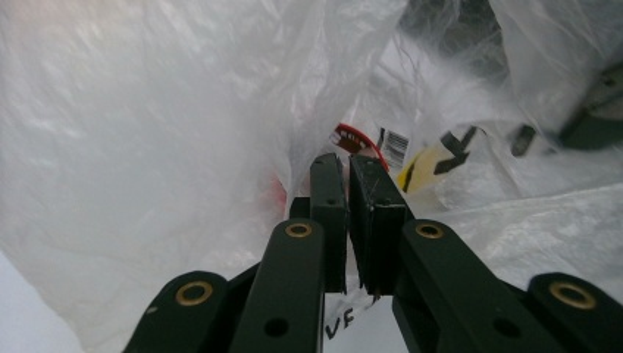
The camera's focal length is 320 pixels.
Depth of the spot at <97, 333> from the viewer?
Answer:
Approximately 0.182m.
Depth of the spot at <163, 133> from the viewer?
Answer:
Approximately 0.202m.
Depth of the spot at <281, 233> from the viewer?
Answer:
Approximately 0.072m.
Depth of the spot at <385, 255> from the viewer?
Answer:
Approximately 0.080m.
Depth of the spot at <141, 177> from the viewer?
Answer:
Approximately 0.200m.
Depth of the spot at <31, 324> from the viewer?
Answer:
Approximately 0.187m.
